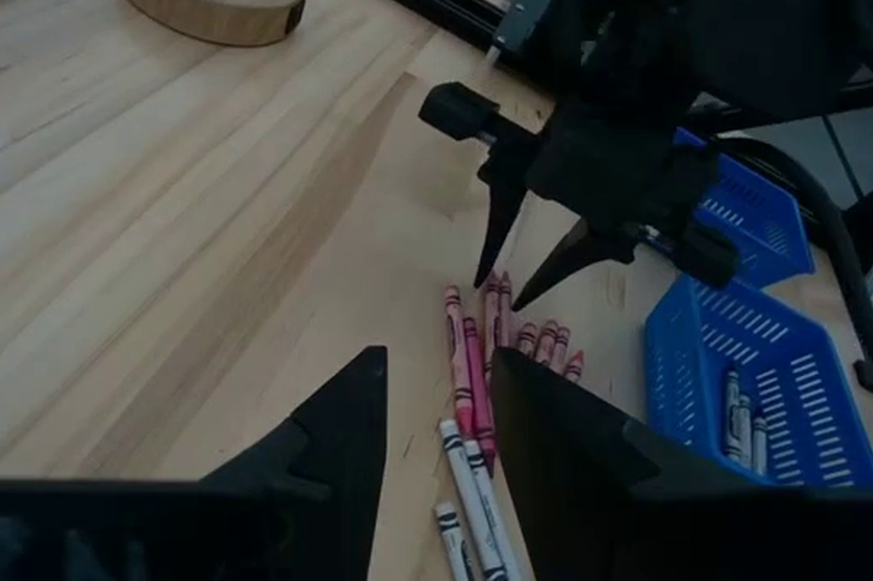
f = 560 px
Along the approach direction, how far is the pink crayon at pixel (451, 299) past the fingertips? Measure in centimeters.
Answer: 21.2 cm.
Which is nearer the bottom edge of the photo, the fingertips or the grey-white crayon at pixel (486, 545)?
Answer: The grey-white crayon at pixel (486, 545).
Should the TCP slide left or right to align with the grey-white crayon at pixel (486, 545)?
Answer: Right.
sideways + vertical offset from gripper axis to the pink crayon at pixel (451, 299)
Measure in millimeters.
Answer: 24 mm to the right, 71 mm down.
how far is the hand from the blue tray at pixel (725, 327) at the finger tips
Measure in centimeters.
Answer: 35.1 cm.
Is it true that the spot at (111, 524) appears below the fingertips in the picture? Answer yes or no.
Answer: Yes.
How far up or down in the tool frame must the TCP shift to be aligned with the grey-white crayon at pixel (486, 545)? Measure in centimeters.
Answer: 14.0 cm down.
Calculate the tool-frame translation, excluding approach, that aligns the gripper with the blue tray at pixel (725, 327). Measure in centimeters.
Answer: 22.0 cm to the right, 10.7 cm down.
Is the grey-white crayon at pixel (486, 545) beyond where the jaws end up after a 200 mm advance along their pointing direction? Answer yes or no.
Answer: No.
